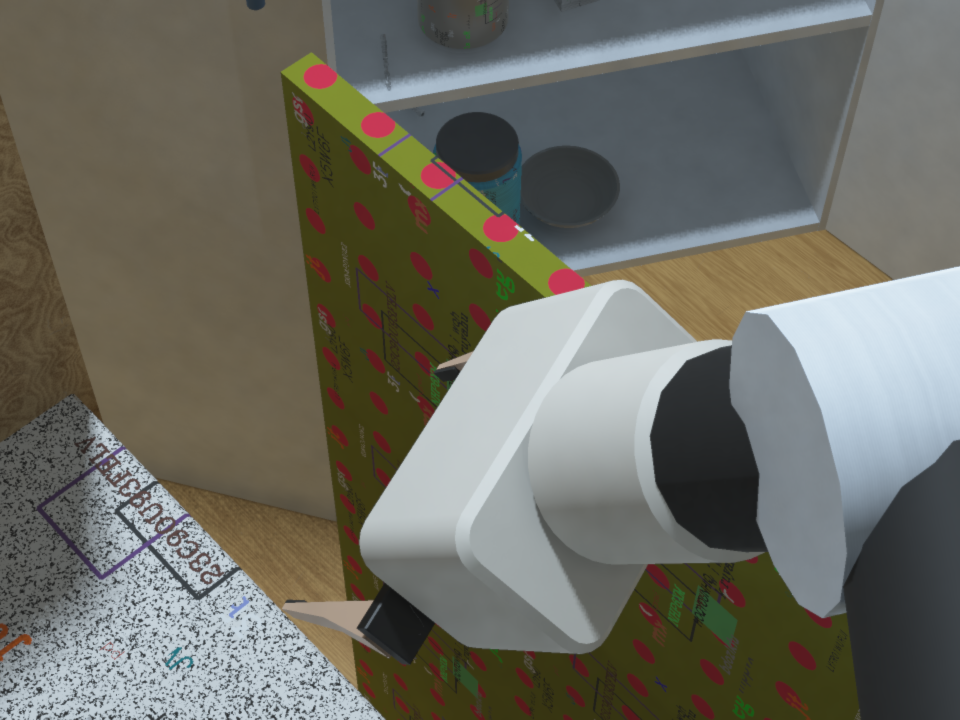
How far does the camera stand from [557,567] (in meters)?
0.47

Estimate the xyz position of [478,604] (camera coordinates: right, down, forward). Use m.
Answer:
(0.000, 0.066, 0.482)

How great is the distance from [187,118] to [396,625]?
2.427ft

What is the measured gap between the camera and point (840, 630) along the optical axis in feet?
2.57

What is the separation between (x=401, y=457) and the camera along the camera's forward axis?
1084 mm

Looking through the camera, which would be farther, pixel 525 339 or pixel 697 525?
pixel 525 339

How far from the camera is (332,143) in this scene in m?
0.89

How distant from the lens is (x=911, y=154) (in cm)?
163.1

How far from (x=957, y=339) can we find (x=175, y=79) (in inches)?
34.66

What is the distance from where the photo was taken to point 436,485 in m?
0.49

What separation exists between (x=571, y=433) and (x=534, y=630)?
0.191 ft

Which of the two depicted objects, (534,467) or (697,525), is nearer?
(697,525)

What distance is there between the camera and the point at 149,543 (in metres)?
0.85

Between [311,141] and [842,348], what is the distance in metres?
0.59

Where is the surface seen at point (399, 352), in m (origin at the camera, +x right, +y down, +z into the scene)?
(-0.044, -0.004, 0.987)

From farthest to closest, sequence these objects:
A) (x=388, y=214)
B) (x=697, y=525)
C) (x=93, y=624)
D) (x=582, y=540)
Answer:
(x=388, y=214) > (x=93, y=624) > (x=582, y=540) > (x=697, y=525)

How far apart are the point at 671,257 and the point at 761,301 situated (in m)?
0.10

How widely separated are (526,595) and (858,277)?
53.34 inches

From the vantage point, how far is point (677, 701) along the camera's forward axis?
3.194 feet

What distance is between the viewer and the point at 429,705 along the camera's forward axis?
4.456ft

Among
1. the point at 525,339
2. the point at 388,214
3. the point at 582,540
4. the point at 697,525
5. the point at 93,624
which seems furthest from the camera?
the point at 388,214

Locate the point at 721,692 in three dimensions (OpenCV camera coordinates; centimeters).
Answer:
(12.4, 17.1, 92.1)
